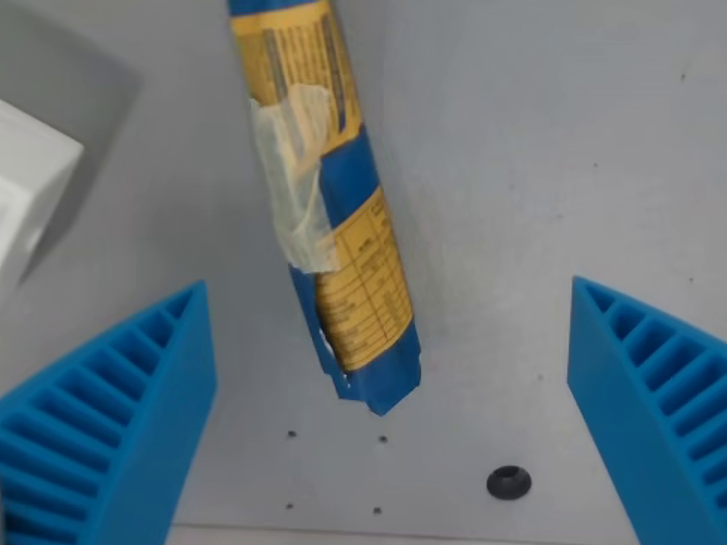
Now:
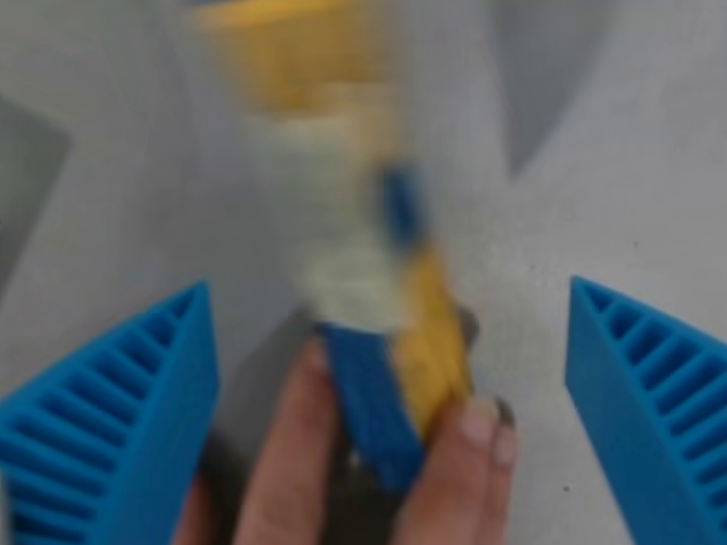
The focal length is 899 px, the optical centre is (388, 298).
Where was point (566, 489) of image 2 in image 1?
[540, 379]
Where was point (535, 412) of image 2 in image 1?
[513, 312]
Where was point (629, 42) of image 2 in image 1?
[585, 0]
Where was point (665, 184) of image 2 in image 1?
[616, 117]
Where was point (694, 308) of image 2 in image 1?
[643, 222]
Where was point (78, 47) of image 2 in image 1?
[149, 2]
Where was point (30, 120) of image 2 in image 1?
[109, 62]
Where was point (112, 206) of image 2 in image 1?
[172, 134]
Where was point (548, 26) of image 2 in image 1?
out of view
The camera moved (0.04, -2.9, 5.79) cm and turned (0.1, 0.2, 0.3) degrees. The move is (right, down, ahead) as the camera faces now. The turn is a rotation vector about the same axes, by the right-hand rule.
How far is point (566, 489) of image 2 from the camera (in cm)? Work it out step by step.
In image 1: (540, 379)
Lens distortion: small
Corrected for the turn = (540, 379) rotated by (-0.1, -0.2, -0.3) degrees = (537, 380)
Shift in y = 380 − 489 = -109 px
Pixels from centre = 380 − 298 = 82 px
Depth = (focal length × move down − pixels from centre × move ahead) ÷ shift = (899 × (-2.9) − 82 × 5.79) ÷ (-109) = (-2607.1 − 474.78) ÷ (-109) = -3081.88 ÷ (-109) = 28.3 cm
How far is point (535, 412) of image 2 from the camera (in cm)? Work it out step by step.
In image 1: (513, 312)
Lens distortion: small
Corrected for the turn = (513, 312) rotated by (-0.1, -0.2, -0.3) degrees = (510, 313)
Shift in y = 313 − 412 = -99 px
Pixels from centre = 313 − 298 = 15 px
Depth = (focal length × move down − pixels from centre × move ahead) ÷ shift = (899 × (-2.9) − 15 × 5.79) ÷ (-99) = (-2607.1 − 86.85) ÷ (-99) = -2693.95 ÷ (-99) = 27.2 cm
